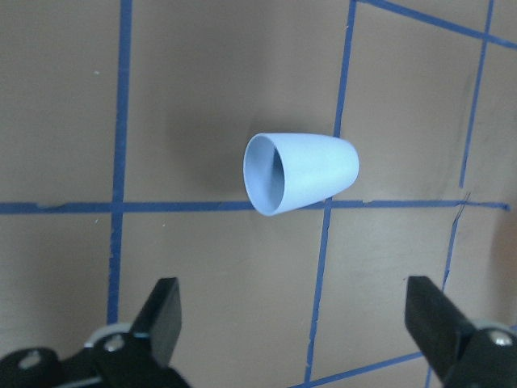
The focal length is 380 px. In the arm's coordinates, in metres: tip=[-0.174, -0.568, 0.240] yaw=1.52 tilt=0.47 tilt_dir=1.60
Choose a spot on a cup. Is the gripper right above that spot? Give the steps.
Cup: at (293, 170)
Spot straight below the gripper: (174, 197)
Gap right in the picture ≈ 0.093 m
Gap up in the picture ≈ 0.027 m
Picture right, in the arm's axes = (cos(yaw), sin(yaw)) = (cos(1.52), sin(1.52)) = (0.051, 0.999)
Picture up, in the arm's axes = (-sin(yaw), cos(yaw)) = (-0.999, 0.051)
Move = gap right × picture right + gap up × picture up = 0.093 × (0.051, 0.999) + 0.027 × (-0.999, 0.051) = (-0.022, 0.094) m
Goal = tip + move = (-0.174, -0.568) + (-0.022, 0.094) = (-0.196, -0.474) m
Length of the move = √((-0.022)² + 0.094²) = 0.097 m
Lined up (within 0.02 m)? 0.097 ≥ 0.02, so no
